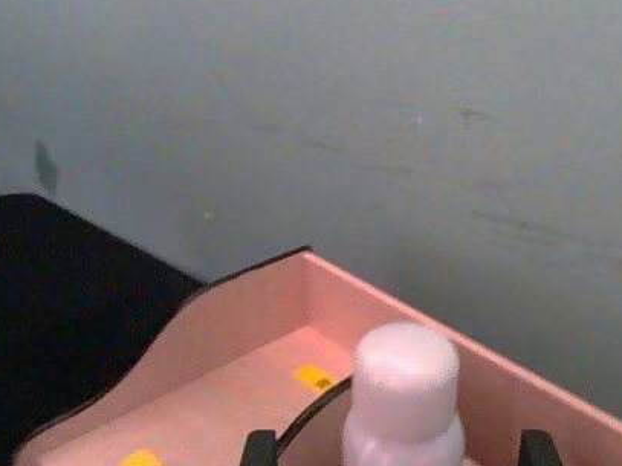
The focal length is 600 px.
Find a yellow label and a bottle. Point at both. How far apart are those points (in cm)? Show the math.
Yellow label: at (141, 465), depth ≈ 29.4 cm
Bottle: at (402, 430), depth ≈ 19.3 cm
Offset in the image plane ≈ 13.1 cm
Depth offset = 29.4 - 19.3 = 10.1 cm
Straight-line distance = √(offset in the image plane² + depth offset²) = √(13.1² + 10.1²) = 16.5 cm
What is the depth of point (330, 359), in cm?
36.7
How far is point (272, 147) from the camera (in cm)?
46.7
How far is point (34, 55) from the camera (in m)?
0.666
